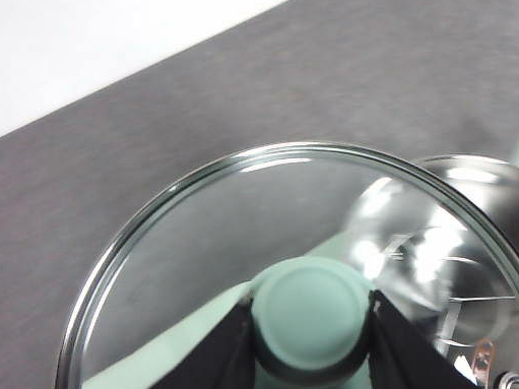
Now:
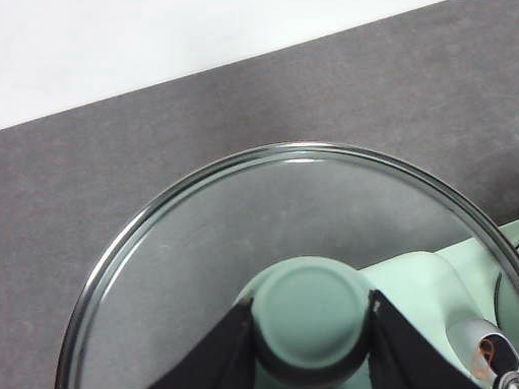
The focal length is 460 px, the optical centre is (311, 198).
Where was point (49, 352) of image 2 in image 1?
out of view
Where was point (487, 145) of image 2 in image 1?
hidden
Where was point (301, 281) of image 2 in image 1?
moved
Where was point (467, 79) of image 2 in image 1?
[303, 84]
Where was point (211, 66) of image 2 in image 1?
[28, 121]
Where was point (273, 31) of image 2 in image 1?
[87, 72]
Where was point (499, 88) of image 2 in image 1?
[335, 88]
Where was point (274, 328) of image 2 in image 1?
moved
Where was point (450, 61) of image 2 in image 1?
[284, 69]
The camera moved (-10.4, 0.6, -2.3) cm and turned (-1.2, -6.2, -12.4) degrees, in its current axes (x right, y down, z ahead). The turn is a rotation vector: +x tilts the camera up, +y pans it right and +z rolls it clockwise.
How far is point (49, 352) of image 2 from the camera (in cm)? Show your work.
In image 1: out of view, so can't triangulate
Estimated depth ~ 39.5 cm
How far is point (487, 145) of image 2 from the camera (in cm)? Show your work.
In image 1: hidden, so can't triangulate
Estimated depth ~ 48.8 cm
